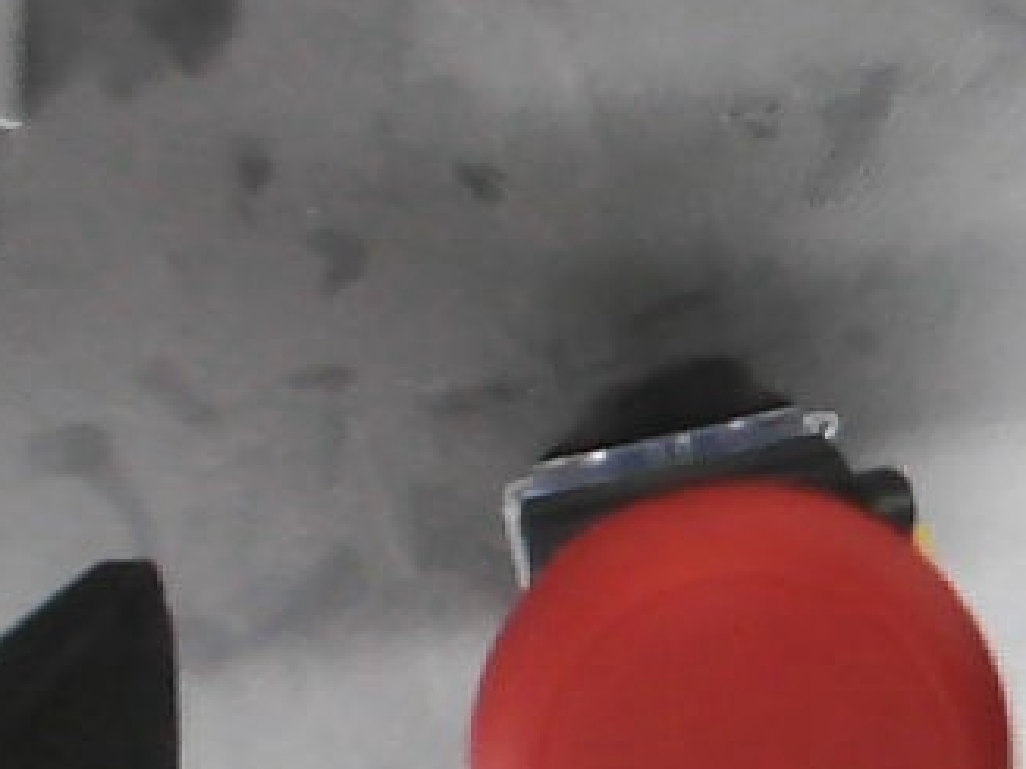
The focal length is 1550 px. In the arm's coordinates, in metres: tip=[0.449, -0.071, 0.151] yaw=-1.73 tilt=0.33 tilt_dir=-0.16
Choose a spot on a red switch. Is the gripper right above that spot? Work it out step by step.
Red switch: pixel (742, 739)
Going straight down, the gripper lands at: (651, 661)
Error right in the image ≈ 0.006 m
Error up in the image ≈ -0.001 m
Image right, in the arm's axes = (cos(yaw), sin(yaw)) = (cos(-1.73), sin(-1.73)) = (-0.159, -0.987)
Image up, in the arm's axes = (-sin(yaw), cos(yaw)) = (0.987, -0.159)
Move = error right × image right + error up × image up = 0.006 × (-0.159, -0.987) + (-0.001) × (0.987, -0.159) = (-0.002, -0.006) m
New position = tip + move = (0.449, -0.071) + (-0.002, -0.006) = (0.447, -0.077) m
Length of the move = √((-0.002)² + (-0.006)²) = 0.006 m
Lined up (within 0.02 m)? 0.006 < 0.02, so yes
